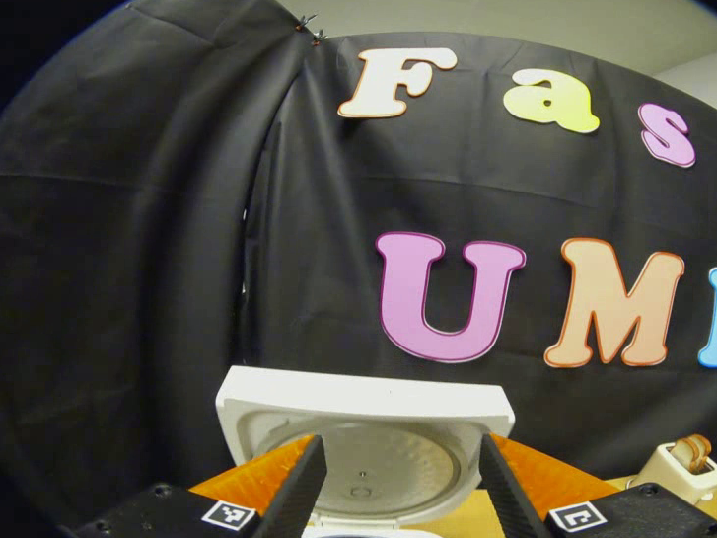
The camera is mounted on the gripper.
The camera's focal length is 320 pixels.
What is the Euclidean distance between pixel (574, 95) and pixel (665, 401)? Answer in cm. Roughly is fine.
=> ~87cm.
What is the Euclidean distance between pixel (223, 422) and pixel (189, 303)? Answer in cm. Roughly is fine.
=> ~43cm.
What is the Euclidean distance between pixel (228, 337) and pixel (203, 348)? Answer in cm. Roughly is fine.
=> ~6cm.
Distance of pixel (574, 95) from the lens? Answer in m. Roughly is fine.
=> ~0.50m.
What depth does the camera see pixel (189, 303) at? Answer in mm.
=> ~550mm.
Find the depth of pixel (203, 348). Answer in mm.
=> ~568mm.
